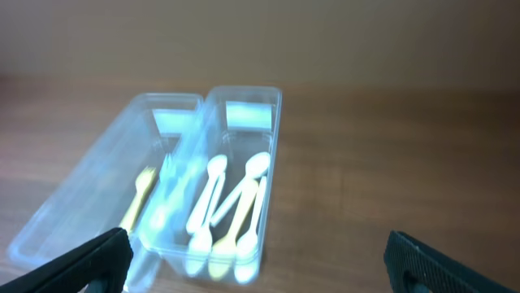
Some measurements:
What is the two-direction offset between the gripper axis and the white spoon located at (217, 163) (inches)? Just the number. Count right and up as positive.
(-2.9, -6.1)
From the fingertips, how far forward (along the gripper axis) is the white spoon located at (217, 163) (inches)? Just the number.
13.6
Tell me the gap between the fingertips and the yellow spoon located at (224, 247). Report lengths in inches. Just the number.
11.1
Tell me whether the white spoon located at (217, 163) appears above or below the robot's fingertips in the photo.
above
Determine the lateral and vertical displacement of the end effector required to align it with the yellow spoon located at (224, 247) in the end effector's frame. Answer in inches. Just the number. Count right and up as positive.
(-1.8, -7.9)
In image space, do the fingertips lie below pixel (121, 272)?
no
